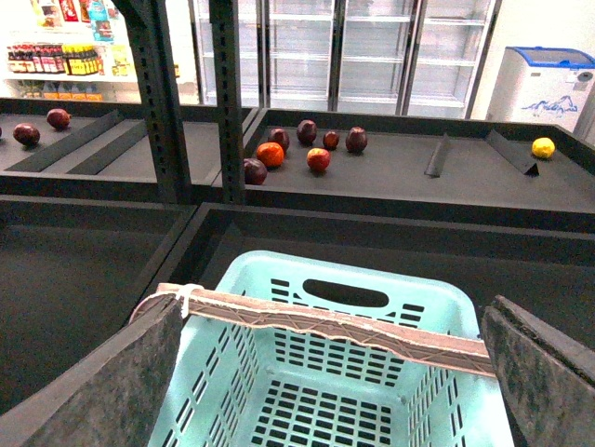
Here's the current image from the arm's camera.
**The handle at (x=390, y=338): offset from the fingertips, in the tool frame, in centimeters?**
5.8 cm right, 13.1 cm down, 11.2 cm forward.

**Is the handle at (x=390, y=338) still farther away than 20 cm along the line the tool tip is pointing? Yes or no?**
no

